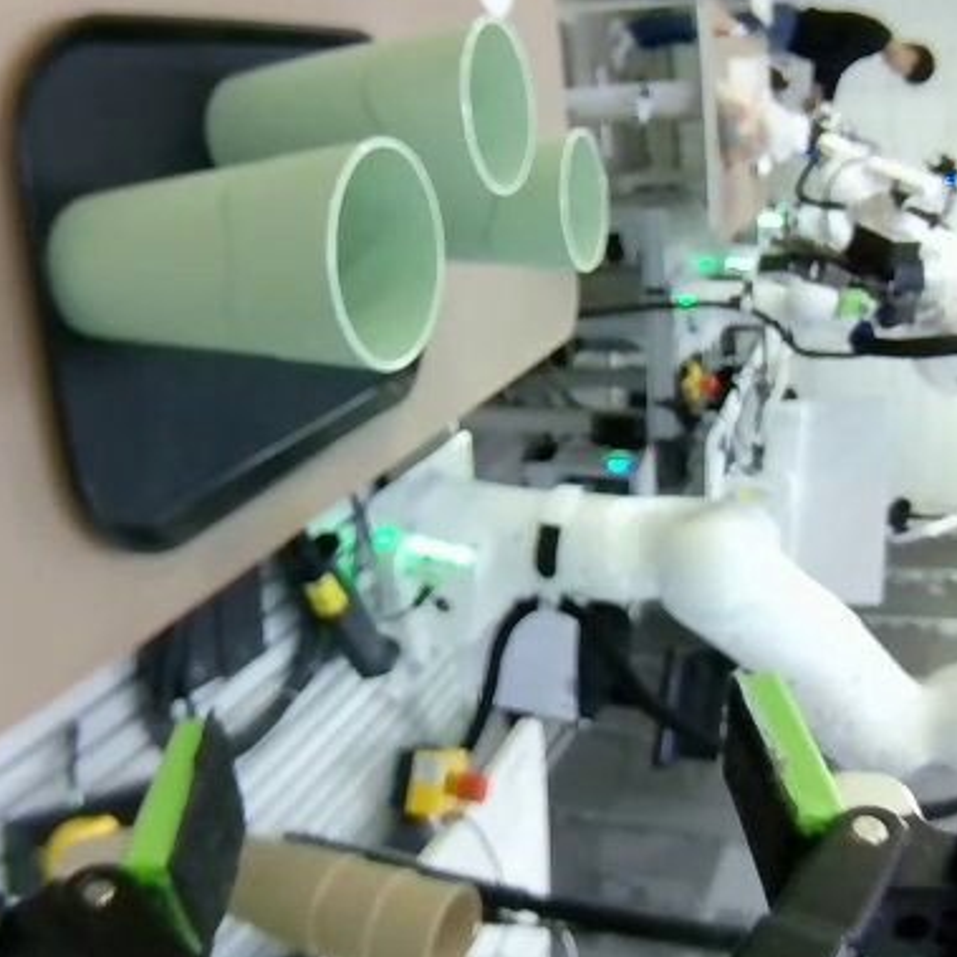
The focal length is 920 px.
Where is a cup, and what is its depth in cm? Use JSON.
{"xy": [296, 258], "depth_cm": 30.8}
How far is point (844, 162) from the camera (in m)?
1.928
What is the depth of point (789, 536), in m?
2.359
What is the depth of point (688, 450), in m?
2.416
